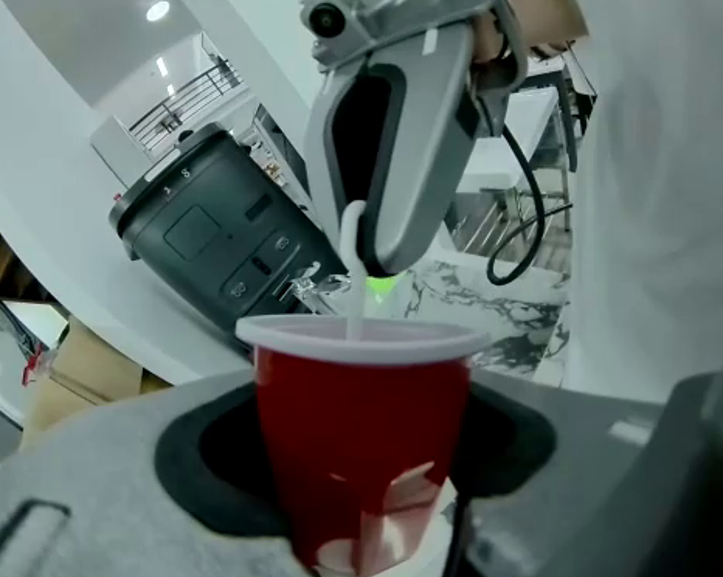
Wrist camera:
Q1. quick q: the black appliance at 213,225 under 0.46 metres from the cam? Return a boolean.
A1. false

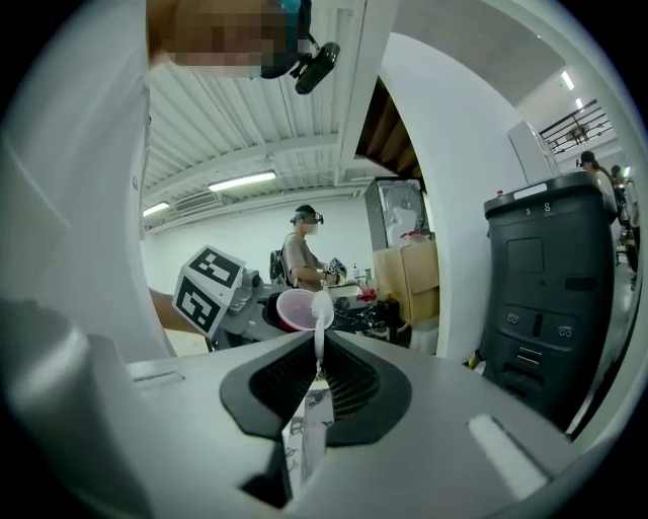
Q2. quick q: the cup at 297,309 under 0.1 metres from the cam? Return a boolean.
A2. false

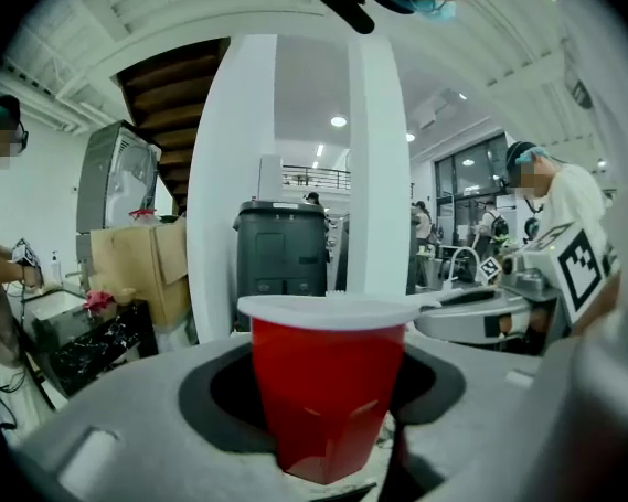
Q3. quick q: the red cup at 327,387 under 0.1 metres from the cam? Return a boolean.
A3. true

